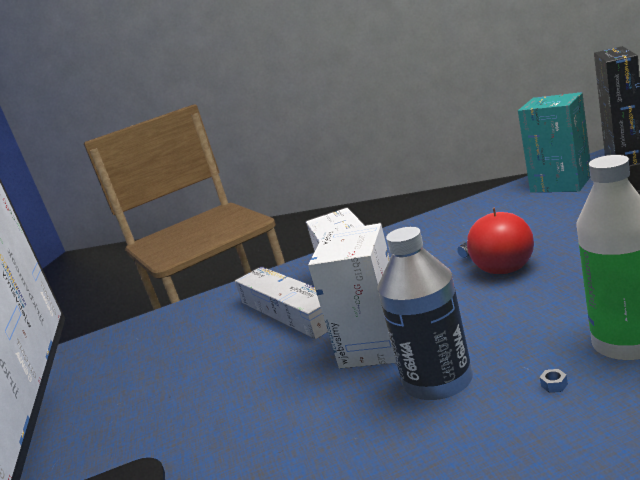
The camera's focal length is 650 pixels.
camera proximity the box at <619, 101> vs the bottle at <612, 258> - the bottle
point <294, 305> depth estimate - 760 mm
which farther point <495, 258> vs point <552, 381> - point <495, 258>
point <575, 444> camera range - 497 mm
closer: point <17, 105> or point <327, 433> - point <327, 433>
